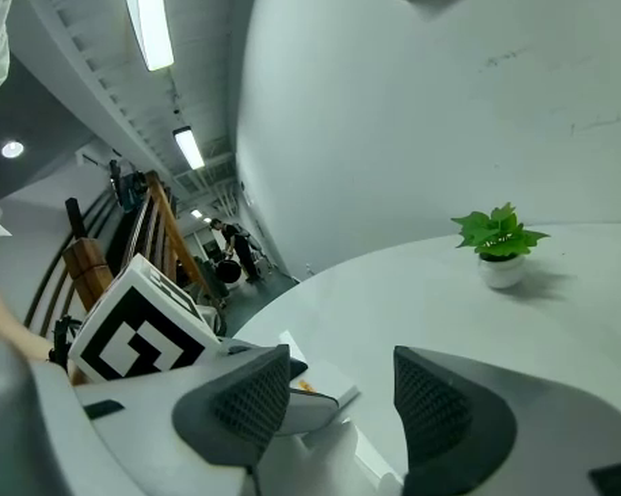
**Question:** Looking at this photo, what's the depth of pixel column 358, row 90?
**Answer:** approx. 0.529 meters

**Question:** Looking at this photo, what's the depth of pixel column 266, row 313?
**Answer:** approx. 0.486 meters

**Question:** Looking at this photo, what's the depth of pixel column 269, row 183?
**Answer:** approx. 2.048 meters

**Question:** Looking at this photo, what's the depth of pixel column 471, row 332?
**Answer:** approx. 0.167 meters

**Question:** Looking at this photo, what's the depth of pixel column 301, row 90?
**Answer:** approx. 0.804 meters

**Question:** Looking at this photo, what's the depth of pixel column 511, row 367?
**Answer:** approx. 0.108 meters

